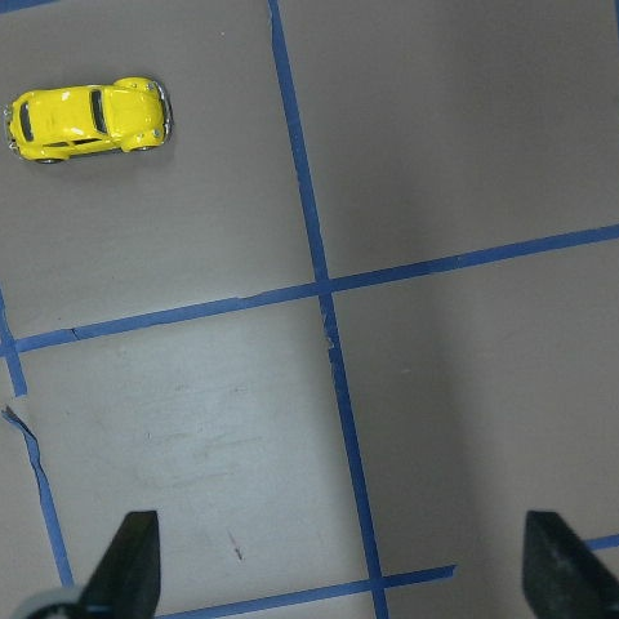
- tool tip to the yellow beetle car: 35.0 centimeters
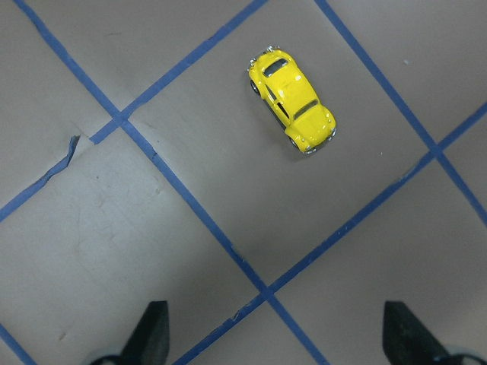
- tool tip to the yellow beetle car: 24.2 centimeters
